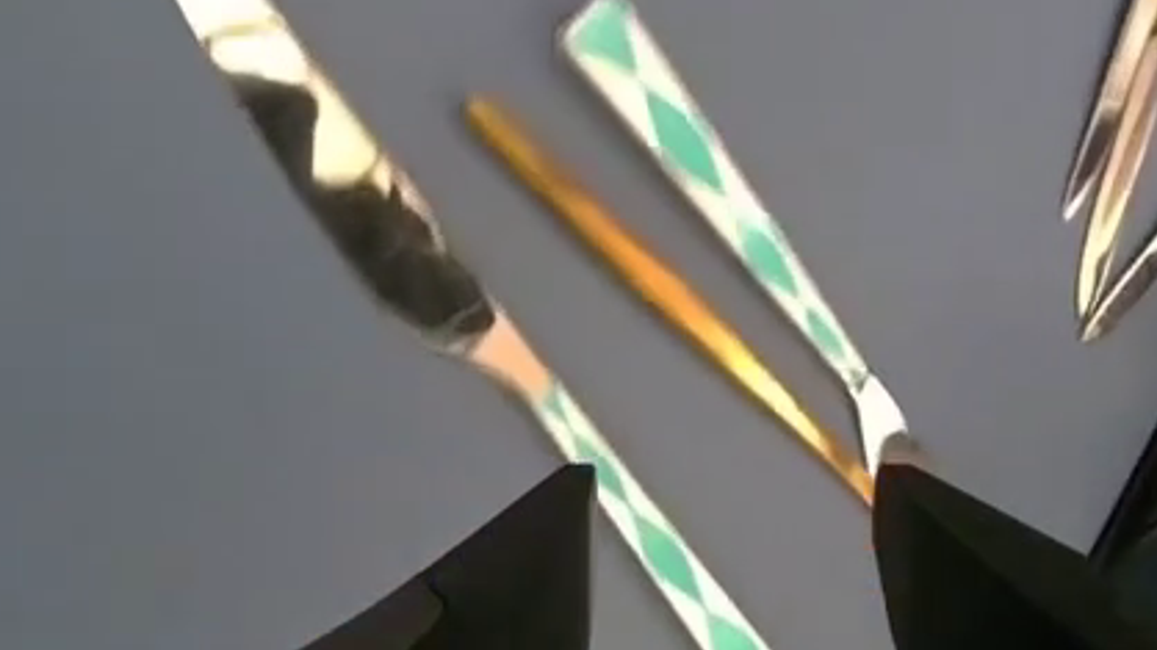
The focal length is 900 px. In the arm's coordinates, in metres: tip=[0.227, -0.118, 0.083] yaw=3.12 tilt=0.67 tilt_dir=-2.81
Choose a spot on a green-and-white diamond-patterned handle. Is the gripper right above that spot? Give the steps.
Green-and-white diamond-patterned handle: at (660, 551)
Where the gripper would land: (435, 391)
Offset right in the image ≈ 0.053 m
Offset up in the image ≈ -0.045 m
Image right, in the arm's axes = (cos(yaw), sin(yaw)) = (cos(3.12), sin(3.12)) = (-1.000, 0.022)
Image up, in the arm's axes = (-sin(yaw), cos(yaw)) = (-0.022, -1.000)
Move = offset right × image right + offset up × image up = 0.053 × (-1.000, 0.022) + (-0.045) × (-0.022, -1.000) = (-0.052, 0.046) m
New position = tip + move = (0.227, -0.118) + (-0.052, 0.046) = (0.175, -0.072) m
Length of the move = √((-0.052)² + 0.046²) = 0.069 m
Lined up (within 0.02 m)? 0.069 ≥ 0.02, so no
